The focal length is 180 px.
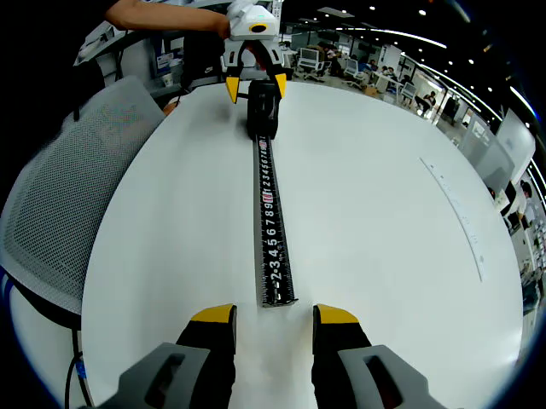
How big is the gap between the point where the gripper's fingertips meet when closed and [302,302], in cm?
1.9

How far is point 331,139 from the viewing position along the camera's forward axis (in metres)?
0.268

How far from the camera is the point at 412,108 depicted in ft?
9.872

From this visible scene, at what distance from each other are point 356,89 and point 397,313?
4.616 meters

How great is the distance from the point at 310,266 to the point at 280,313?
48 mm

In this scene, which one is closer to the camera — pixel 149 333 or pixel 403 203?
pixel 149 333

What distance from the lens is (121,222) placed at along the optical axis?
0.509ft

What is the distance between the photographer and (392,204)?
19.2 cm

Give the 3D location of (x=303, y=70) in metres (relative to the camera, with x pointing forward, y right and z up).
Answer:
(3.181, 0.652, 3.483)

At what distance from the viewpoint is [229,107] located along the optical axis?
0.339 meters

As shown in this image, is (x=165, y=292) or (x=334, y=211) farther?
(x=334, y=211)

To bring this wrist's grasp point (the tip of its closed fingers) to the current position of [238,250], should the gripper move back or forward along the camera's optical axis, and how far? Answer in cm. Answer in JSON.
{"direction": "forward", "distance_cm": 2.6}

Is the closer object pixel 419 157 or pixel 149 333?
pixel 149 333

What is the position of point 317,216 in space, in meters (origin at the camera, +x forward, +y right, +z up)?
(0.175, 0.042, 0.001)

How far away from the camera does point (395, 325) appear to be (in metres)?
0.117

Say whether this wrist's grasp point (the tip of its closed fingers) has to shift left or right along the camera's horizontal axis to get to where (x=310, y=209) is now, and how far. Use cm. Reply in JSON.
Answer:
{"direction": "right", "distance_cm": 3.1}

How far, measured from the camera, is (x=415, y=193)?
20.8 cm

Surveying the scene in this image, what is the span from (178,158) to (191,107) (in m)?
0.233

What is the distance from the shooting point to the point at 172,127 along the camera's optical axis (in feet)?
0.945

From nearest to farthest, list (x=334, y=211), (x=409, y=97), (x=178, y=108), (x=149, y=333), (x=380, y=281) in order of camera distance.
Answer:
(x=149, y=333)
(x=380, y=281)
(x=334, y=211)
(x=178, y=108)
(x=409, y=97)

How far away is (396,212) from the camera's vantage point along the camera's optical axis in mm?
185

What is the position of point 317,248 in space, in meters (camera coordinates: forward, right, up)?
(0.157, 0.038, -0.028)

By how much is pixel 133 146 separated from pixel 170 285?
0.296 metres

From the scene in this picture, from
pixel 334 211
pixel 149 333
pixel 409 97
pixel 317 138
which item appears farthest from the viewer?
pixel 409 97

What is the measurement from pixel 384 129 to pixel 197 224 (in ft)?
1.422

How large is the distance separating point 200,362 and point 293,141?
0.274 meters

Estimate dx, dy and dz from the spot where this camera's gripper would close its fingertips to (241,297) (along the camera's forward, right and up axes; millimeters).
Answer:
(5, -30, -1)
